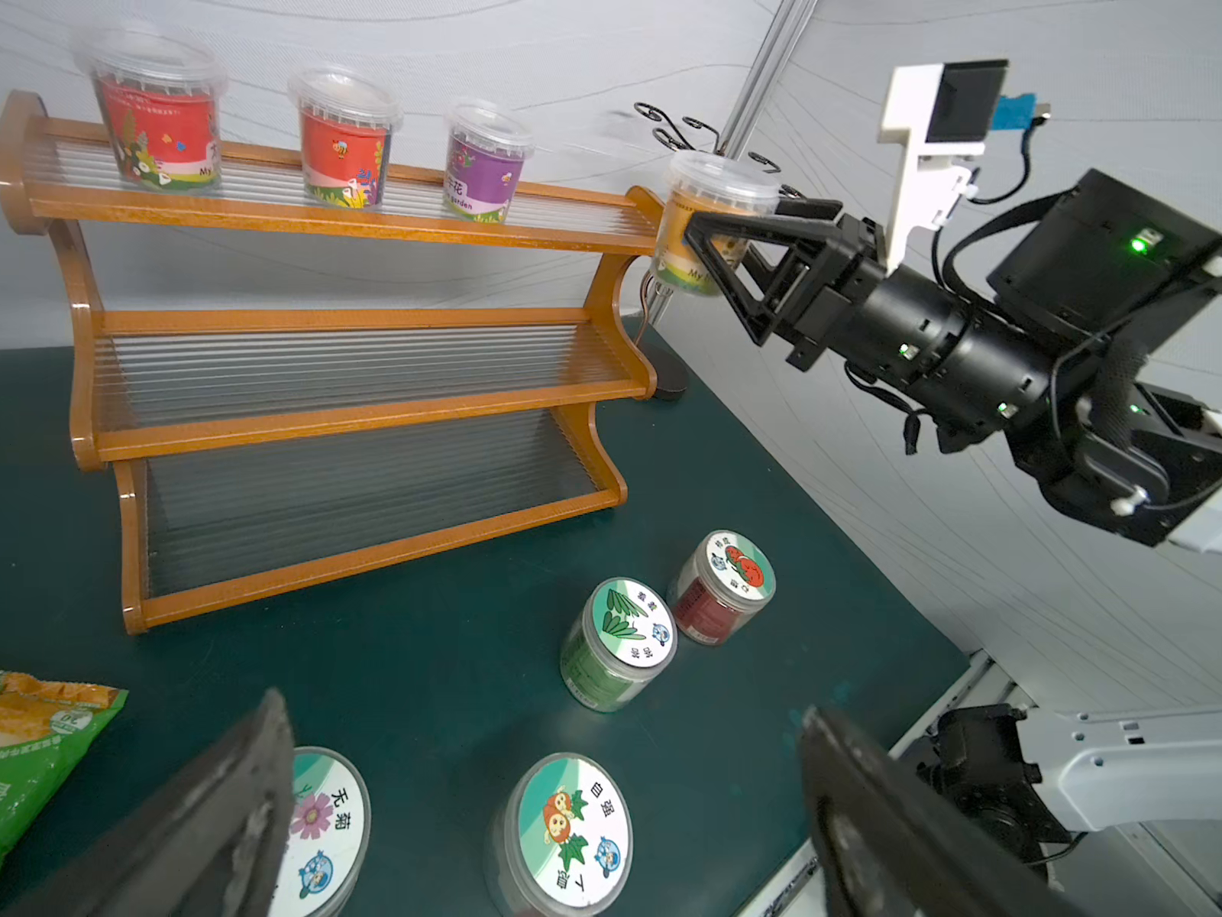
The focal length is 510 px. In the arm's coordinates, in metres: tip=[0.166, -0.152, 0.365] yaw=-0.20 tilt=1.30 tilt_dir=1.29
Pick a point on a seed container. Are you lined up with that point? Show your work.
Seed container: pixel (713, 178)
Going straight down, the gripper lands: below the image
Offset right in the image ≈ 0.090 m
Offset up in the image ≈ 0.276 m
Image right, in the arm's axes = (cos(yaw), sin(yaw)) = (cos(-0.20), sin(-0.20)) = (0.980, -0.199)
Image up, in the arm's axes = (-sin(yaw), cos(yaw)) = (0.199, 0.980)
Move = offset right · image right + offset up · image up = 0.090 · (0.980, -0.199) + 0.276 · (0.199, 0.980) = (0.143, 0.253) m
Goal = tip + move = (0.166, -0.152) + (0.143, 0.253) = (0.309, 0.101) m
Distance to move = √(0.143² + 0.253²) = 0.291 m
Lined up (within 0.02 m)? 0.291 ≥ 0.02, so no
